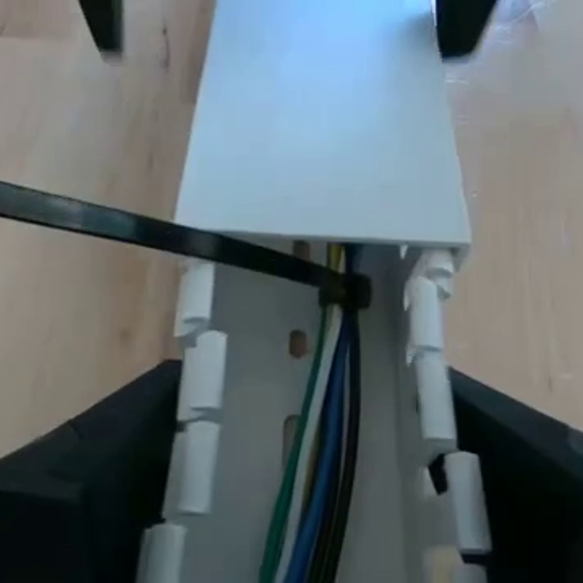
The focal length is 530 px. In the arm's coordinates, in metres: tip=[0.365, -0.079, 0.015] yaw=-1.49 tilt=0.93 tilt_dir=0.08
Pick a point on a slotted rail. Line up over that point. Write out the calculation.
Slotted rail: at (245, 405)
Spot straight below the gripper: (297, 415)
Gap right in the picture ≈ -0.013 m
Gap up in the picture ≈ 0.005 m
Picture right, in the arm's axes = (cos(yaw), sin(yaw)) = (cos(-1.49), sin(-1.49)) = (0.081, -0.997)
Picture up, in the arm's axes = (-sin(yaw), cos(yaw)) = (0.997, 0.081)
Move = gap right · picture right + gap up · picture up = -0.013 · (0.081, -0.997) + 0.005 · (0.997, 0.081) = (0.004, 0.013) m
Target = tip + move = (0.365, -0.079) + (0.004, 0.013) = (0.369, -0.066) m
Length of the move = √(0.004² + 0.013²) = 0.014 m
Lined up before moving (within 0.02 m)? 0.014 < 0.02, so yes
